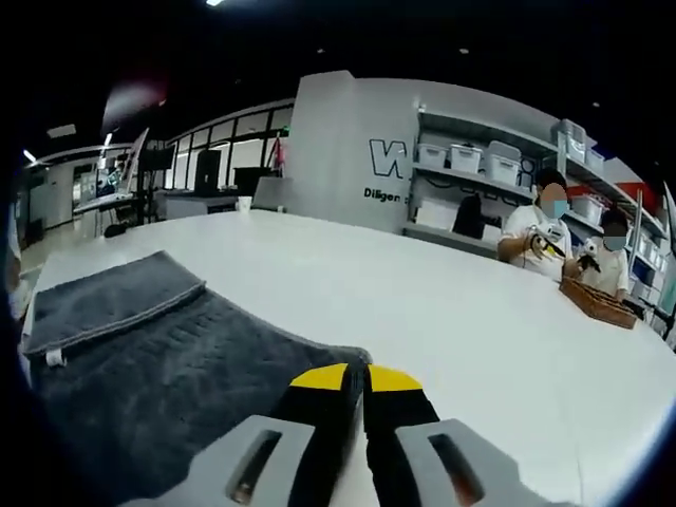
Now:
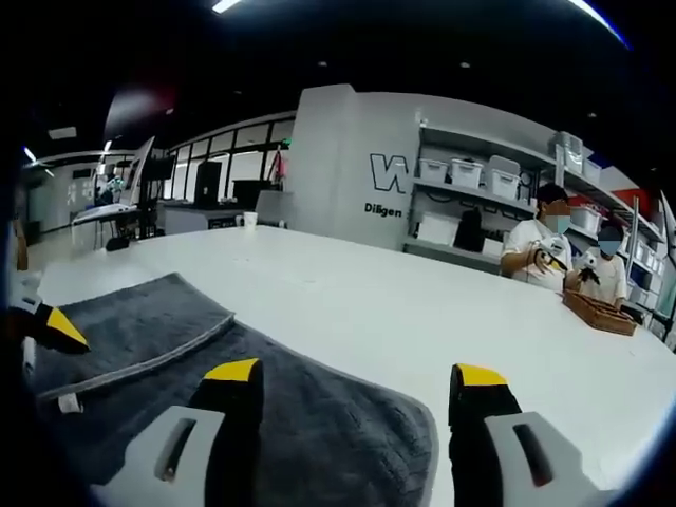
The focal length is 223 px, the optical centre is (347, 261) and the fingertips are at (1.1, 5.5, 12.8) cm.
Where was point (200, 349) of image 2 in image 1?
[170, 311]
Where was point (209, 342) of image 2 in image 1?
[180, 306]
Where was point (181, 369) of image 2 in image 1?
[151, 328]
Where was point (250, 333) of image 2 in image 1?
[216, 299]
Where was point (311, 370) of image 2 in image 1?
[263, 333]
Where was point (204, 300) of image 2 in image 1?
[182, 272]
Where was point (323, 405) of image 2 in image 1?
[264, 366]
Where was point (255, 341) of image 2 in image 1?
[218, 306]
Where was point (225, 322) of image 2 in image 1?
[194, 288]
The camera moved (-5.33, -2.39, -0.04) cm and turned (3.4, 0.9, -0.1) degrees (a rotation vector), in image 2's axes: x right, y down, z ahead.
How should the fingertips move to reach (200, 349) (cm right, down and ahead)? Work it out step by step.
Same point in image 1: (170, 311)
Lens distortion: too large to triangulate
Depth by eye ≈ 19.0 cm
Right of the camera ≈ -16.1 cm
Down from the camera ≈ 9.5 cm
From the fingertips = (right, down, depth) - fingertips = (-16.1, 9.5, 19.0) - (1.1, 5.5, 12.8) = (-17.2, 4.0, 6.2) cm
If I closed now, would that point be between the fingertips? no
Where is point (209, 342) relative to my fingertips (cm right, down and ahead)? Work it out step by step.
Same point in image 1: (180, 306)
Lens distortion: too large to triangulate
Depth by eye ≈ 20.5 cm
Right of the camera ≈ -15.6 cm
Down from the camera ≈ 9.2 cm
From the fingertips = (right, down, depth) - fingertips = (-15.6, 9.2, 20.5) - (1.1, 5.5, 12.8) = (-16.7, 3.7, 7.7) cm
If I closed now, would that point be between the fingertips? no
